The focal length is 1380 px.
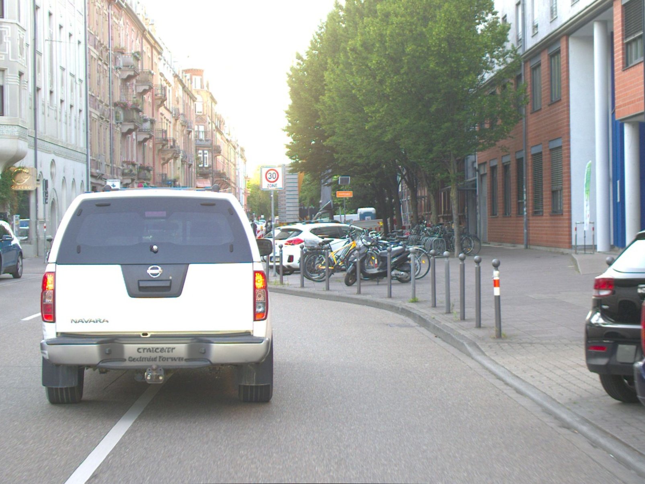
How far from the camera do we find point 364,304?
1031 inches

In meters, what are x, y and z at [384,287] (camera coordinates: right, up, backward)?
(1.31, -0.95, -29.09)

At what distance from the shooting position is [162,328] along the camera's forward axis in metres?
10.1

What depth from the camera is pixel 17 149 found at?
51.8 m

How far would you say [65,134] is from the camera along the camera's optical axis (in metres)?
64.1

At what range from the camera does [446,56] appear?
145ft

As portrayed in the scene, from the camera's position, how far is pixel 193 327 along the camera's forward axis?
10.2 metres

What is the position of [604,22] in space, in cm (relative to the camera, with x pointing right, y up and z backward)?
(845, 653, -4152)

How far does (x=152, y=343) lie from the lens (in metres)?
10.2

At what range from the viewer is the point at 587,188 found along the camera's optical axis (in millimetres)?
44631

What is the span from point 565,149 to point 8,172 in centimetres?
2081

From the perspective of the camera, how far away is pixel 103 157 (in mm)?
74994

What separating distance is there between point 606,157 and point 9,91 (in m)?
22.5

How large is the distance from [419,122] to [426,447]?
35881mm

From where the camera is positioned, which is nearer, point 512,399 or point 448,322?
point 512,399

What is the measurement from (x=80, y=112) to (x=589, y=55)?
31465 mm

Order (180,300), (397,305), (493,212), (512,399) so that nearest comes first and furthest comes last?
(180,300)
(512,399)
(397,305)
(493,212)

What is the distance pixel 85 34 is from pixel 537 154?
28547mm

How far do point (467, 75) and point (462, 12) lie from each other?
3.93 m

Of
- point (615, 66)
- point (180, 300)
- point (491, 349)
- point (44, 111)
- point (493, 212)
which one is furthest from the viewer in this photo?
point (493, 212)

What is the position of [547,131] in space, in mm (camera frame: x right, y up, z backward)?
(8225, 4003, -50667)

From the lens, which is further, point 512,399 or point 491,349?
point 491,349

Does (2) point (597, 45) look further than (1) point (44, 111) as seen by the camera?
No
